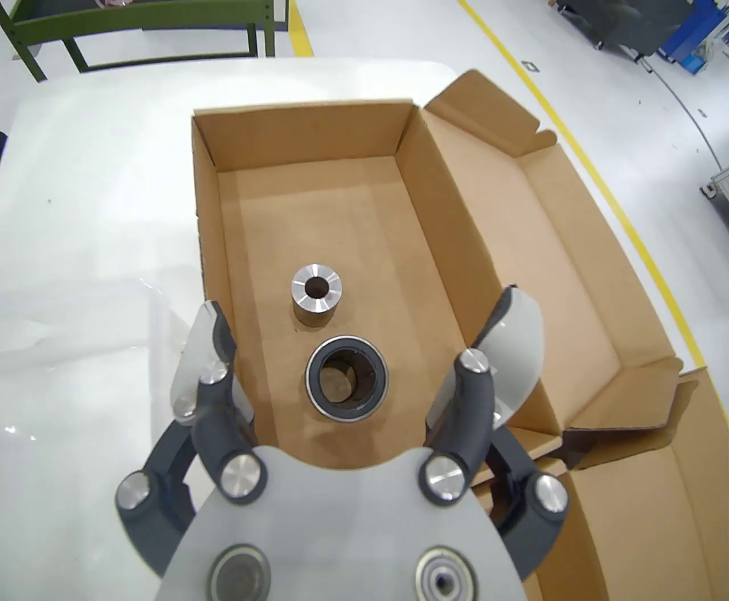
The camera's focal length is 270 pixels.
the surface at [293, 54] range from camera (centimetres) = 127
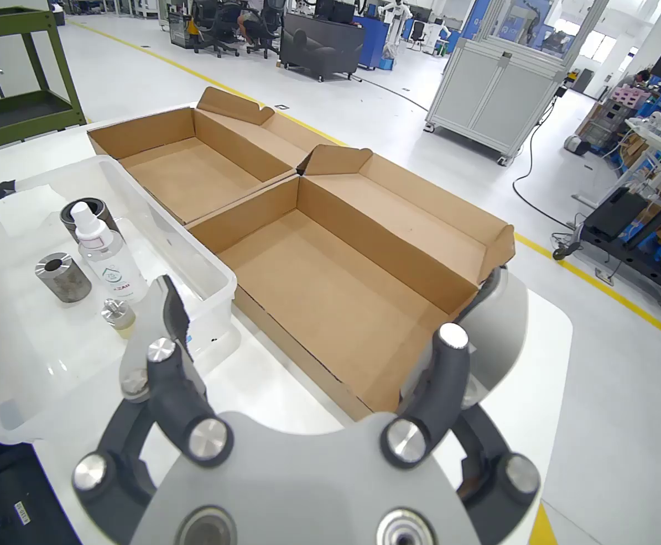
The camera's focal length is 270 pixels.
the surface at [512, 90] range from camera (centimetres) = 198
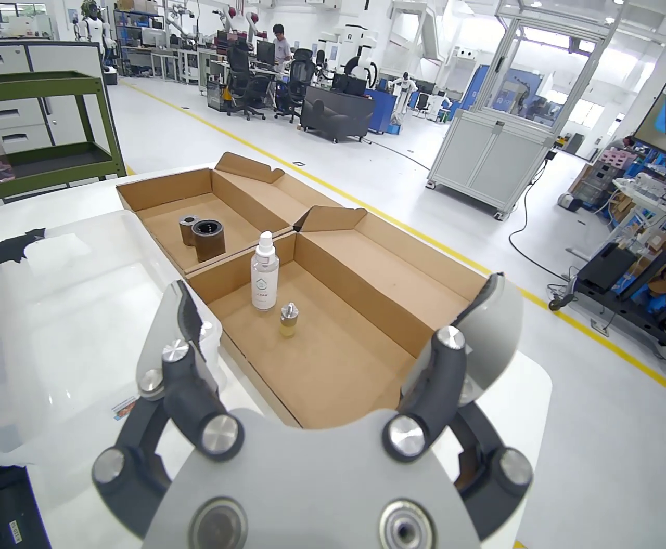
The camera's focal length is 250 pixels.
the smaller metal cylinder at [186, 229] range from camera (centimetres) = 46
